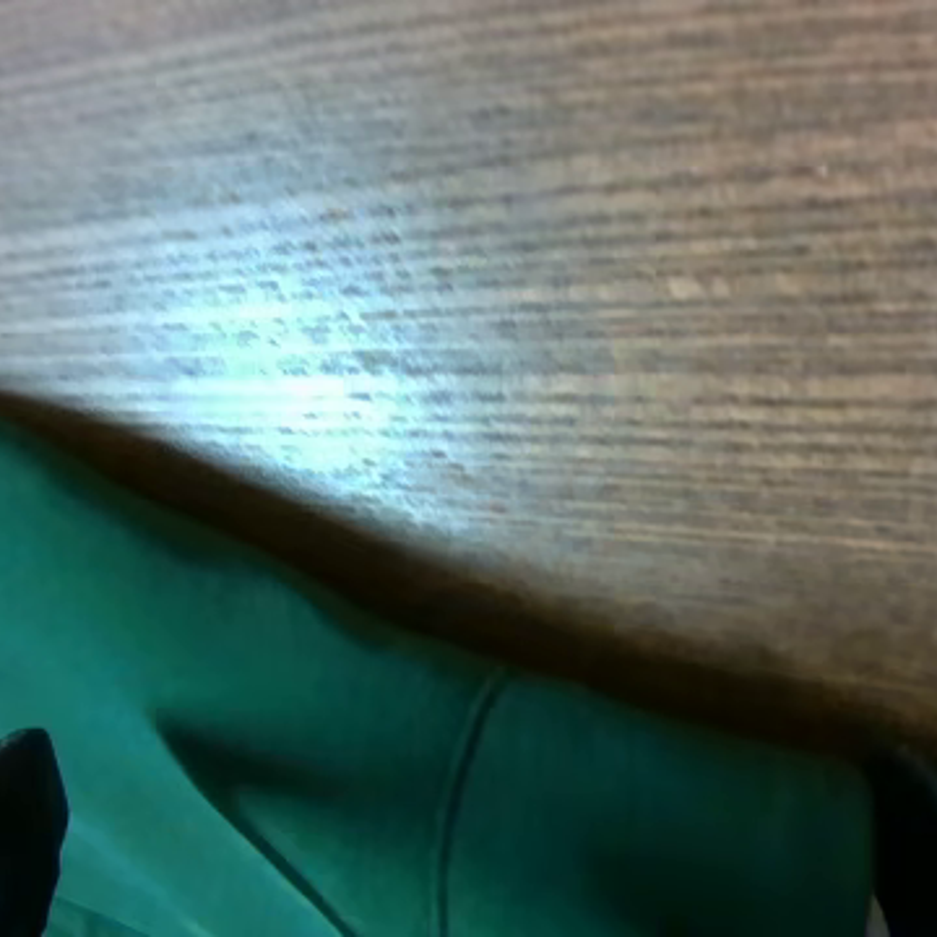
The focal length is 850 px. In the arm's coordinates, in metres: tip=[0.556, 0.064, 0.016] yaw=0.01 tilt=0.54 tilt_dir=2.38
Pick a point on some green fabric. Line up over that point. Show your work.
Green fabric: pixel (337, 782)
Spot straight below the gripper: (516, 739)
Error right in the image ~ -0.025 m
Error up in the image ~ -0.010 m
Image right, in the arm's axes = (cos(yaw), sin(yaw)) = (cos(0.01), sin(0.01)) = (1.000, 0.010)
Image up, in the arm's axes = (-sin(yaw), cos(yaw)) = (-0.010, 1.000)
Move = error right * image right + error up * image up = -0.025 * (1.000, 0.010) + (-0.010) * (-0.010, 1.000) = (-0.025, -0.010) m
New position = tip + move = (0.556, 0.064) + (-0.025, -0.010) = (0.531, 0.054) m
Distance to move = sqrt((-0.025)**2 + (-0.010)**2) = 0.027 m
Lined up before moving (within 0.02 m)? 0.027 >= 0.02, so no
